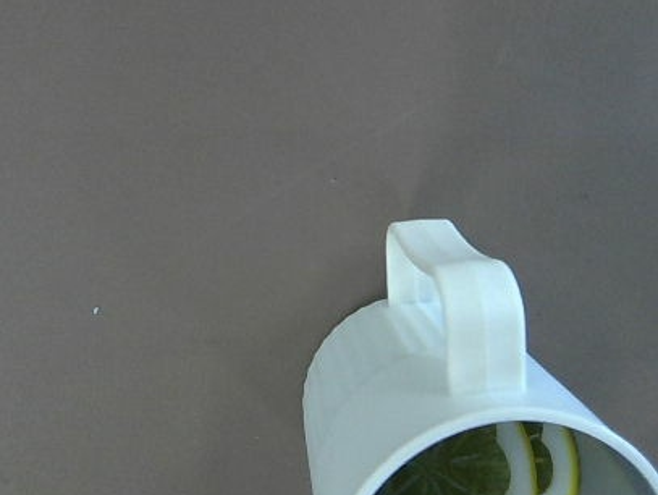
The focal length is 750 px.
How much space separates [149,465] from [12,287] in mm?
78

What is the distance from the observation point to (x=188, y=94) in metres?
0.238

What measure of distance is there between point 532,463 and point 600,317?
2.73 inches

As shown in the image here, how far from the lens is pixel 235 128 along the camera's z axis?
24.2 cm

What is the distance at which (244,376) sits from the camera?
26.1 cm

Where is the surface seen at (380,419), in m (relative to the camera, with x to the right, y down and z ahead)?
(0.012, 0.042, 0.186)

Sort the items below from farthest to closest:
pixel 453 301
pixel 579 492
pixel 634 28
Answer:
pixel 634 28, pixel 579 492, pixel 453 301

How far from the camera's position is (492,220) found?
25.9cm

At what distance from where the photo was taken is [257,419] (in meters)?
0.265

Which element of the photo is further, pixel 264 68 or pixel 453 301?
pixel 264 68

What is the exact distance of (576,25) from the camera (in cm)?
24.7

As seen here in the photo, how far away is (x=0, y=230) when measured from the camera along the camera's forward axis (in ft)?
0.790

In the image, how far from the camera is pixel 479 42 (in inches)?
9.64

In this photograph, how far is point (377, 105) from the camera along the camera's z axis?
0.246m

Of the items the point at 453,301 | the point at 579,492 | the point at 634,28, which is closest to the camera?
the point at 453,301

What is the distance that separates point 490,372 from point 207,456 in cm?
12.7

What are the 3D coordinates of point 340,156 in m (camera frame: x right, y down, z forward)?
(0.004, -0.030, 0.248)

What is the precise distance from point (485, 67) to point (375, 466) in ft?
0.450

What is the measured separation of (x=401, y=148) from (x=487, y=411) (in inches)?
4.13

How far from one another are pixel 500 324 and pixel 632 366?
4.82 inches

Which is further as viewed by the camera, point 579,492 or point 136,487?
point 136,487

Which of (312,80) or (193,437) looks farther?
(193,437)

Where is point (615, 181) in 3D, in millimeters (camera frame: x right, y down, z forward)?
(96, -22, 260)
